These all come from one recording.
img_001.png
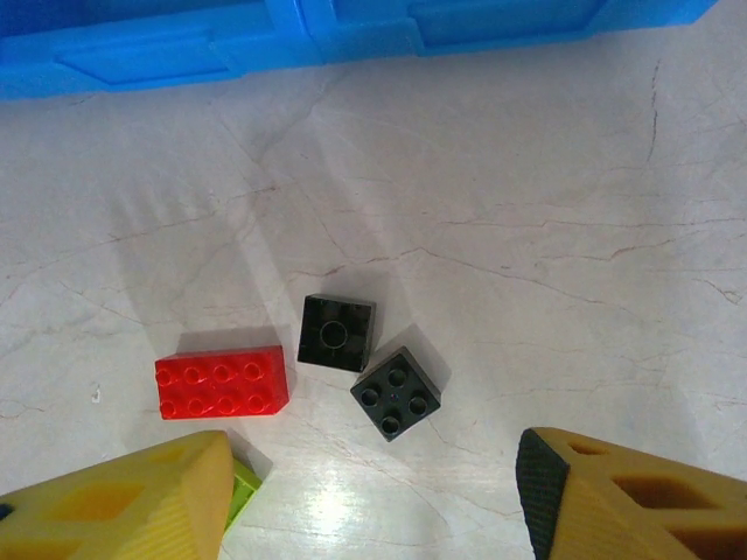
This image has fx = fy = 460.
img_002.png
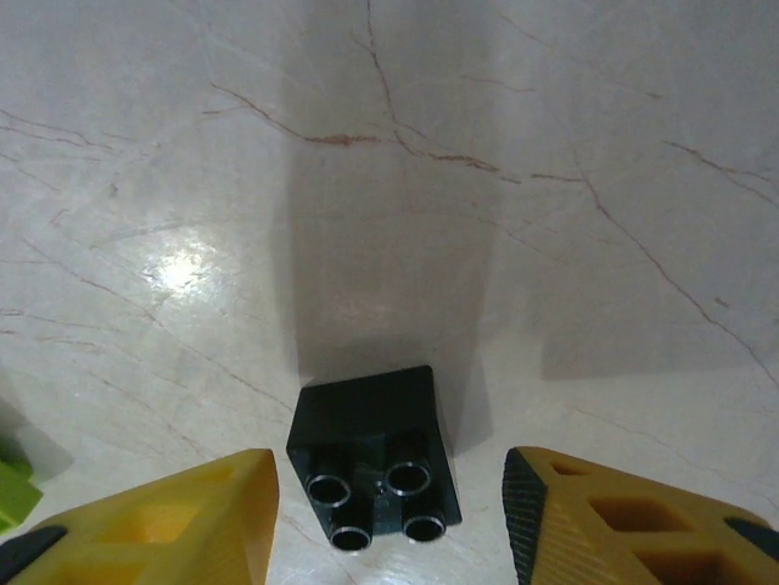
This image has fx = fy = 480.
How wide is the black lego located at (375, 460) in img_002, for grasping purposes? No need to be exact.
Approximately 3 centimetres.
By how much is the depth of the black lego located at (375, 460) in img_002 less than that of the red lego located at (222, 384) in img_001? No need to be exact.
13 centimetres.
